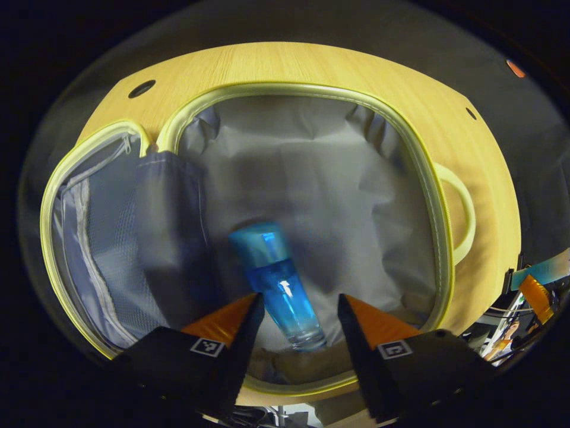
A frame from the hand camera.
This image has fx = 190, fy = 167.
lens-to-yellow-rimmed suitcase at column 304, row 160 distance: 187 millimeters.
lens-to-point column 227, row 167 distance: 176 millimeters.
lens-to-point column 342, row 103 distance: 155 millimeters.
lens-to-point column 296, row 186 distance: 183 millimeters.
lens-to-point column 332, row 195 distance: 186 millimeters.
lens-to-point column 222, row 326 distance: 87 millimeters.
